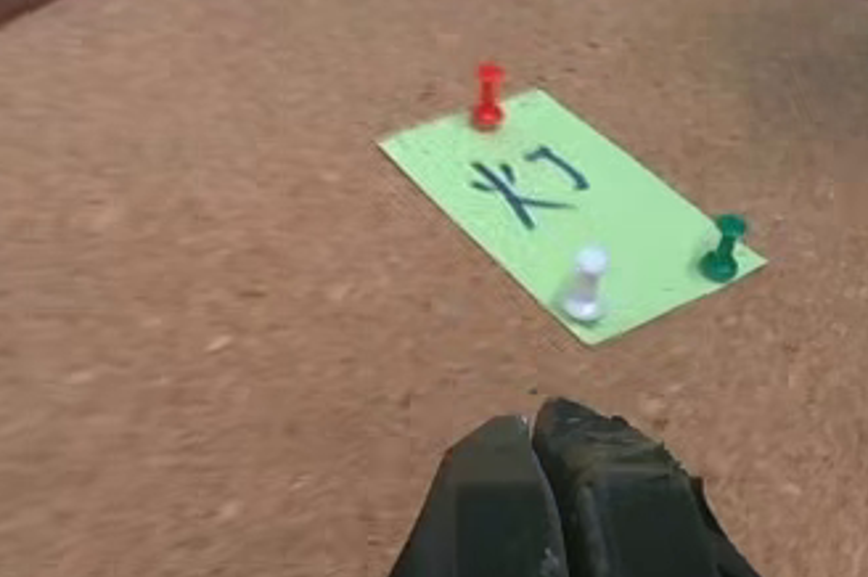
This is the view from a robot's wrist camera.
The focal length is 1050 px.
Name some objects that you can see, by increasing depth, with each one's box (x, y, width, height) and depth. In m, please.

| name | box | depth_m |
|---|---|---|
| white push pin | [561, 246, 48, 77] | 0.196 |
| green push pin | [699, 214, 47, 69] | 0.210 |
| green paper note | [381, 90, 352, 254] | 0.228 |
| red push pin | [471, 61, 34, 71] | 0.241 |

